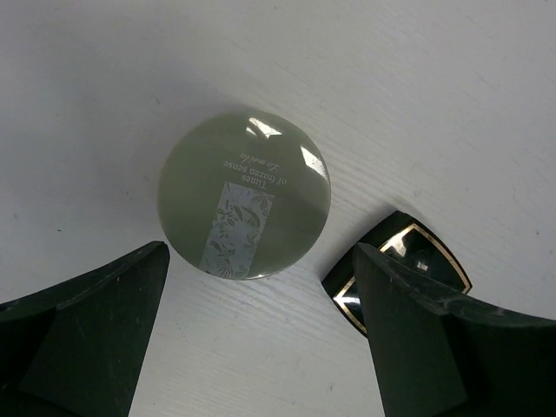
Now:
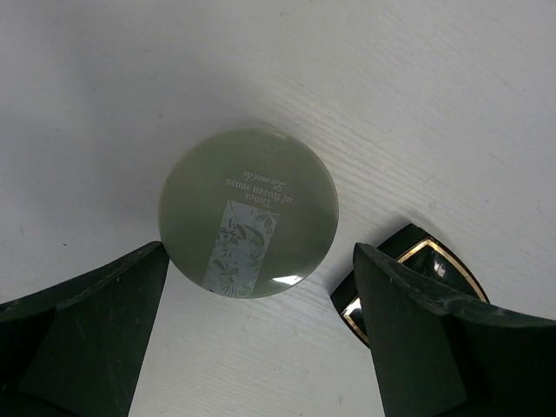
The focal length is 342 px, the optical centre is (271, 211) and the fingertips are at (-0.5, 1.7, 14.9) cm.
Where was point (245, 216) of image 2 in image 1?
[242, 198]
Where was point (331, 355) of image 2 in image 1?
[322, 342]
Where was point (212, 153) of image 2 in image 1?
[210, 135]
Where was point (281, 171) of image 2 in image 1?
[275, 154]
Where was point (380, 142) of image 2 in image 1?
[368, 132]
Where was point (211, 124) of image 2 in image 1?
[207, 112]
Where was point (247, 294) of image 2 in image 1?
[243, 275]
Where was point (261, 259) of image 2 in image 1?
[257, 240]
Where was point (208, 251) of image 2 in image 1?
[205, 232]
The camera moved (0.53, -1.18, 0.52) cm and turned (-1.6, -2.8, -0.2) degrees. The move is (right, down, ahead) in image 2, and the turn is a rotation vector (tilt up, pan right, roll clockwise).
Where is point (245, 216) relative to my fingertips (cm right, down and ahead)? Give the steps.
Same point in image 1: (242, 198)
Lens distortion: small
With the camera's turn undone = (242, 198) rotated by (1.6, 2.8, 0.2) degrees = (259, 188)
Shift in y = 188 - 216 = -28 px
Pixels from centre = 188 - 211 = -23 px
Depth = (focal length * move down - pixels from centre * move ahead) / shift = (342 * (-1.18) - (-23) * 0.52) / (-28) = (-403.56 - (-11.96)) / (-28) = -391.6 / (-28) = 14.0 cm
Right of the camera = (x - centre x) * depth / focal length = (245 - 271) * 14.0 / 342 = -1.1 cm
Down from the camera = (y - centre y) * depth / focal length = (216 - 211) * 14.0 / 342 = 0.2 cm
Offset = (right, down, depth) - fingertips = (-1.1, 0.2, 14.0) - (-0.5, 1.7, 14.9) = (-0.6, -1.5, -0.9) cm
Between the fingers? maybe
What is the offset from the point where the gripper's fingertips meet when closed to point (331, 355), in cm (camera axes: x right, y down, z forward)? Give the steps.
Same point in image 1: (322, 342)
Lens distortion: small
With the camera's turn undone = (322, 342) rotated by (1.6, 2.8, 0.2) degrees = (338, 332)
Shift in y = 332 - 355 = -23 px
Pixels from centre = 332 - 211 = 121 px
Depth = (focal length * move down - pixels from centre * move ahead) / shift = (342 * (-1.18) - 121 * 0.52) / (-23) = (-403.56 - 62.92) / (-23) = -466.48 / (-23) = 20.3 cm
Right of the camera = (x - centre x) * depth / focal length = (331 - 271) * 20.3 / 342 = 3.6 cm
Down from the camera = (y - centre y) * depth / focal length = (355 - 211) * 20.3 / 342 = 8.5 cm
Offset = (right, down, depth) - fingertips = (3.6, 8.5, 20.3) - (-0.5, 1.7, 14.9) = (4.1, 6.8, 5.4) cm
Between the fingers? no
